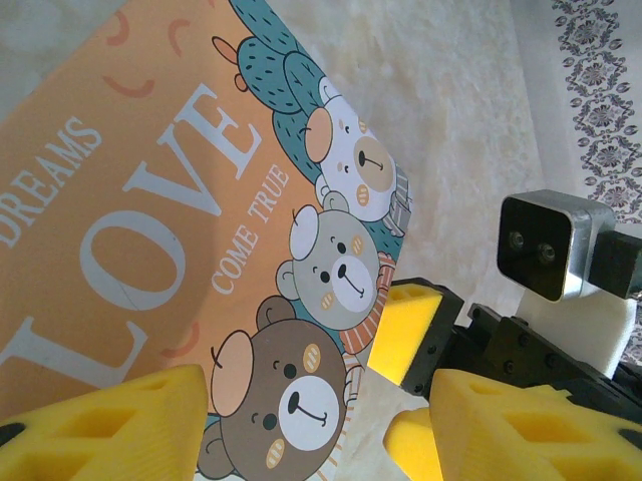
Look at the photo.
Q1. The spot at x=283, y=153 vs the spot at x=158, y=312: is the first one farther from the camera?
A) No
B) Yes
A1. B

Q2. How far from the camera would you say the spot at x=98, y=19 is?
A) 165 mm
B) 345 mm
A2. A

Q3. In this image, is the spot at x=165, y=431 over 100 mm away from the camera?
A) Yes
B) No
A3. B

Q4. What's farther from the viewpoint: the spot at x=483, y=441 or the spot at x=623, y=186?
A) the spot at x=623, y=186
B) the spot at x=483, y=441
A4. A

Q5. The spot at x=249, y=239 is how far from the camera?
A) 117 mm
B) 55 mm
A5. A

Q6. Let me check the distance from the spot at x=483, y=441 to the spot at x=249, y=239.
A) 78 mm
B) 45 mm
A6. A

